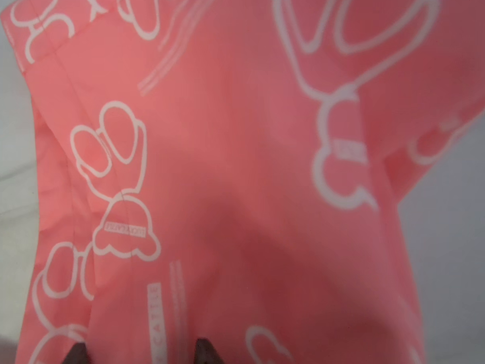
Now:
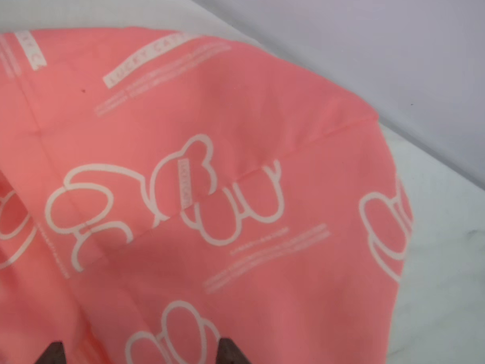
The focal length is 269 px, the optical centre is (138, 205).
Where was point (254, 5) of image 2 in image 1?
out of view
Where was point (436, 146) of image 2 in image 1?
out of view
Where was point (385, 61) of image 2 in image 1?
out of view
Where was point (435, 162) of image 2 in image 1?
out of view
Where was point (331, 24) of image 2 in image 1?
out of view
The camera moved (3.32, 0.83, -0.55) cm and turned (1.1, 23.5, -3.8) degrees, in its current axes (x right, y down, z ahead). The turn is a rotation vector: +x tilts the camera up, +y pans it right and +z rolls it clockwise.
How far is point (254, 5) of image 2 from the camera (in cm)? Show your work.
In image 1: out of view, so can't triangulate
Depth ≈ 20.7 cm
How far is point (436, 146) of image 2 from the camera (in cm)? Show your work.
In image 1: out of view, so can't triangulate
Depth ≈ 26.1 cm
